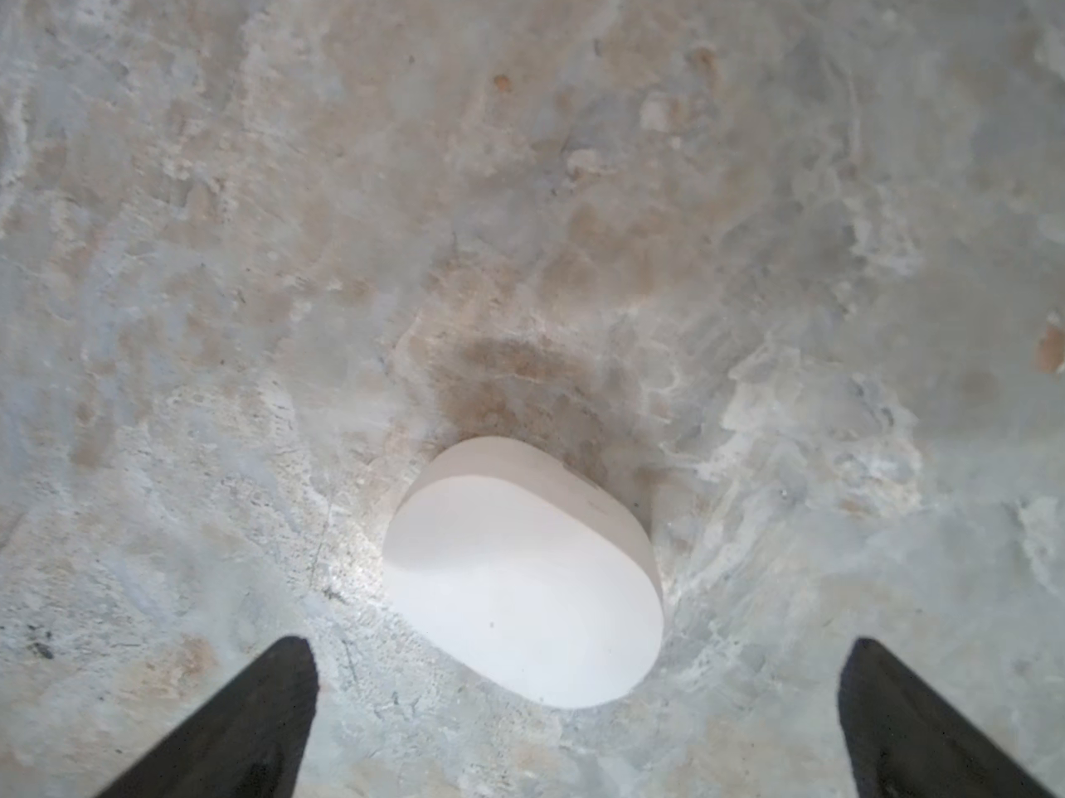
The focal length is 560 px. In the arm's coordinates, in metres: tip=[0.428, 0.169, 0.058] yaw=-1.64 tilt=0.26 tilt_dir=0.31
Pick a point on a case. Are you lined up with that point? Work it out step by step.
Case: at (527, 573)
Where the gripper would land: (567, 608)
Offset right in the picture: about -0.009 m
Offset up in the picture: about 0.007 m
Picture right, in the arm's axes = (cos(yaw), sin(yaw)) = (cos(-1.64), sin(-1.64)) = (-0.069, -0.998)
Picture up, in the arm's axes = (-sin(yaw), cos(yaw)) = (0.998, -0.069)
Move = offset right * picture right + offset up * picture up = -0.009 * (-0.069, -0.998) + 0.007 * (0.998, -0.069) = (0.008, 0.008) m
New position = tip + move = (0.428, 0.169) + (0.008, 0.008) = (0.436, 0.177) m
Length of the move = sqrt(0.008^2 + 0.008^2) = 0.011 m
Lined up (within 0.02 m)? 0.011 < 0.02, so yes
